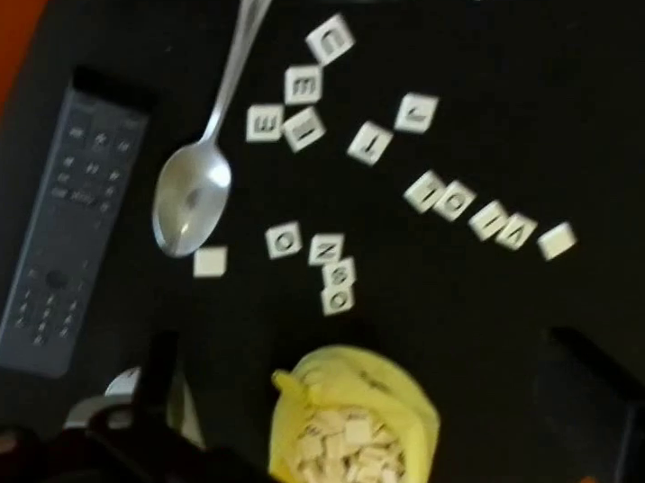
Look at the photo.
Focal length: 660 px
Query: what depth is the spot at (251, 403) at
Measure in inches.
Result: 18.5 in.
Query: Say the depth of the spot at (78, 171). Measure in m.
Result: 0.351 m.
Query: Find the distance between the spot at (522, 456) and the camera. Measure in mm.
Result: 559 mm.
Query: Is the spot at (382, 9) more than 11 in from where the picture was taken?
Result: Yep.
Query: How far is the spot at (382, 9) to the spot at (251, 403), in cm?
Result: 27.6 cm.
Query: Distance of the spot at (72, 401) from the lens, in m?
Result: 0.438 m.
